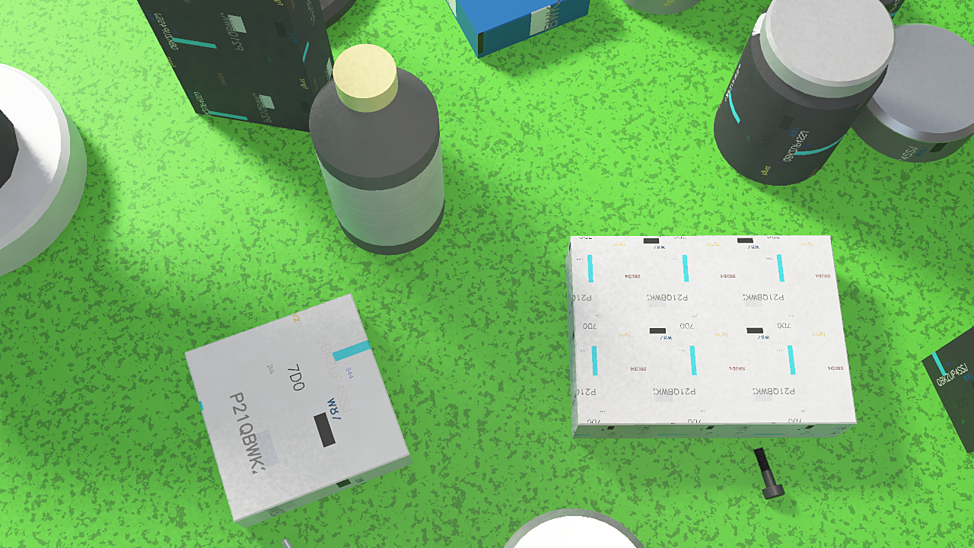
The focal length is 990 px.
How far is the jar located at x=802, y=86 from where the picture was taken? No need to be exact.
about 52 centimeters
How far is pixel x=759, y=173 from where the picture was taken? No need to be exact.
about 60 centimeters
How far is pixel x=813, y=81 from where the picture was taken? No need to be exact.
about 51 centimeters
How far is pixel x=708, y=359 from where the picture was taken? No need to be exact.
about 54 centimeters
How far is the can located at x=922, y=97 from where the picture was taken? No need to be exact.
about 60 centimeters
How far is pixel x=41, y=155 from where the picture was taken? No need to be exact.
about 58 centimeters
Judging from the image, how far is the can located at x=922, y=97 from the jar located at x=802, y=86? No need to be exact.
about 13 centimeters
